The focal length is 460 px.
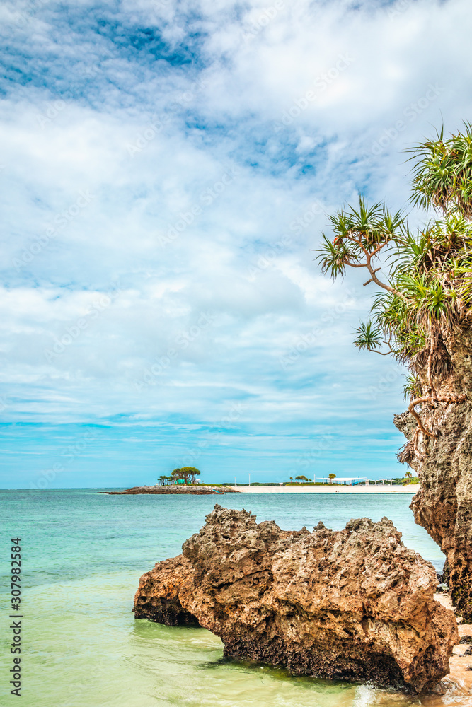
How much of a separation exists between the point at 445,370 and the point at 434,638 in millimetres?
4115

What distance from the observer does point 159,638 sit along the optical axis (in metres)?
5.95

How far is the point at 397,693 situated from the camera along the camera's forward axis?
3.97 metres

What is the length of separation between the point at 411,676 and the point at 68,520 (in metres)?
26.9

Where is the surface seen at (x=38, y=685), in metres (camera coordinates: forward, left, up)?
(4.77, 2.03, -3.42)

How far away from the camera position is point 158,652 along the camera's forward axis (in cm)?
547

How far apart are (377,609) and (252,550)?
1456mm

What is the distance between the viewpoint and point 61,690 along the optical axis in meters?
4.61

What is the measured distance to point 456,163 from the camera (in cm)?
673

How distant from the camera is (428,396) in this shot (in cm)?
790

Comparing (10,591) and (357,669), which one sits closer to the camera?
(357,669)

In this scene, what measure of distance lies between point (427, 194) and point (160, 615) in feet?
24.0

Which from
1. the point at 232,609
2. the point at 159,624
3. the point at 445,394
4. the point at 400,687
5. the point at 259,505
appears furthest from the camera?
the point at 259,505

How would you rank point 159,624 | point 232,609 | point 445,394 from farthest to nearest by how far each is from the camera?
point 445,394
point 159,624
point 232,609

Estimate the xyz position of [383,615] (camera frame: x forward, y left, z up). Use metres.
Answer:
(3.89, -1.24, -2.20)

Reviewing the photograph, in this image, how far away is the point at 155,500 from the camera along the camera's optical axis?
62.7m

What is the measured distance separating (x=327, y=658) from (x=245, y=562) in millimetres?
1152

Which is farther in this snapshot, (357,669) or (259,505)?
(259,505)

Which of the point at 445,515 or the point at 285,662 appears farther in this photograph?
the point at 445,515

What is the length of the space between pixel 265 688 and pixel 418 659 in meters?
1.41

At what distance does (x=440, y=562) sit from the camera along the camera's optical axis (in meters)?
11.4

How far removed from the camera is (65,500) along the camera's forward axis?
60406mm

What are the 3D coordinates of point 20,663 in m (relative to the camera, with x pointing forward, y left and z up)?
(5.39, 2.50, -3.61)
